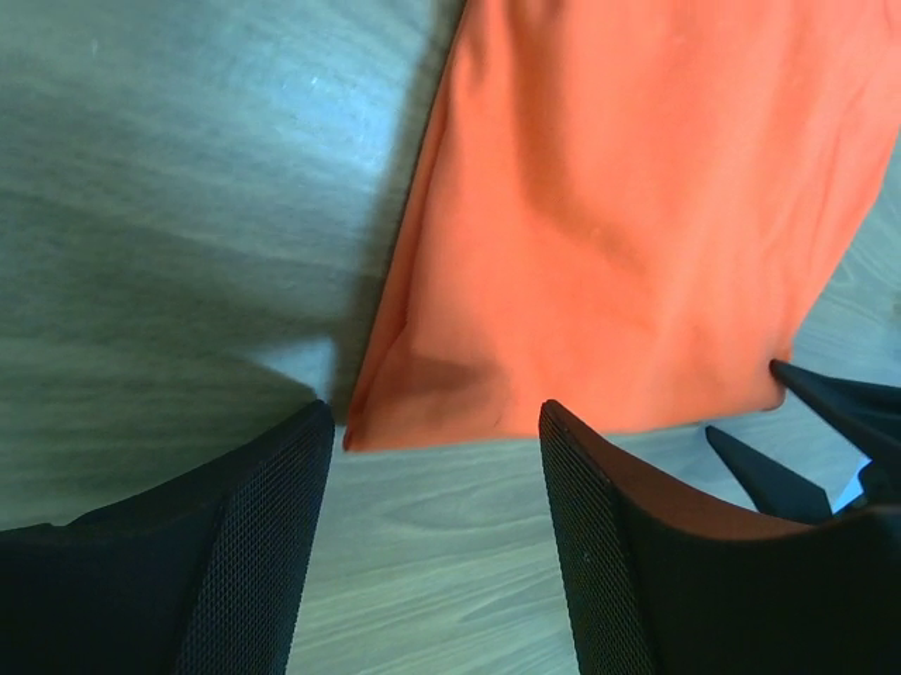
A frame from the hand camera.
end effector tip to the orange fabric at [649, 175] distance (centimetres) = 10
